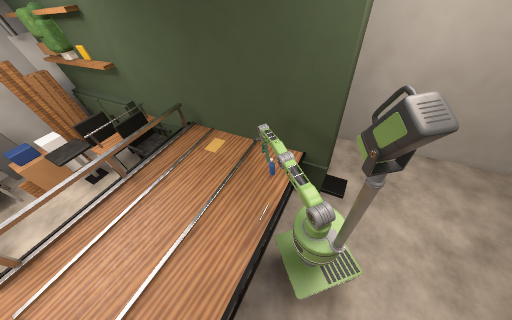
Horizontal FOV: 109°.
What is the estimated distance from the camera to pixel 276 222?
2.139 m

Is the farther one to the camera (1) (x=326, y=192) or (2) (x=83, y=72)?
(2) (x=83, y=72)

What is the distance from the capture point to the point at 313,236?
3.727ft

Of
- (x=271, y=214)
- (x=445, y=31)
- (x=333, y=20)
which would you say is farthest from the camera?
(x=445, y=31)

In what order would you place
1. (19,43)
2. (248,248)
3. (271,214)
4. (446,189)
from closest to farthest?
(248,248) → (271,214) → (446,189) → (19,43)

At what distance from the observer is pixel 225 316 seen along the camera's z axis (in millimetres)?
1166

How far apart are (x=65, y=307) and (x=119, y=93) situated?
3.138 m

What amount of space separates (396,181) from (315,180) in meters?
1.272

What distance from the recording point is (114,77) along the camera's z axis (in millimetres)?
2970

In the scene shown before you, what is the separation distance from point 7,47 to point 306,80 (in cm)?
530.6

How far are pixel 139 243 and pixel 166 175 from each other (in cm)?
73.9

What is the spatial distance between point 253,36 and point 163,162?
1.698 meters

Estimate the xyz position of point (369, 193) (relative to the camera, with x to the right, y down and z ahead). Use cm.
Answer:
(41.4, 12.2, 67.3)

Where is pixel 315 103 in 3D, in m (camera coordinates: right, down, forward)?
(0.530, -0.503, 1.643)

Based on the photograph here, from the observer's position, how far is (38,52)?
3.448 metres

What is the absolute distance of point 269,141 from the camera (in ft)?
4.634

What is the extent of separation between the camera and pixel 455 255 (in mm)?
1934

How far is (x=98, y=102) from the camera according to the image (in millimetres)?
3546

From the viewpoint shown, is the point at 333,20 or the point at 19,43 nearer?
the point at 333,20

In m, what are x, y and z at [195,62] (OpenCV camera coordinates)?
(-0.648, -1.044, 1.974)

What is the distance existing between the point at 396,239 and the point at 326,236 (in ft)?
5.131

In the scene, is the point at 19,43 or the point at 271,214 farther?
the point at 19,43

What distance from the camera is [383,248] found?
2.050 metres
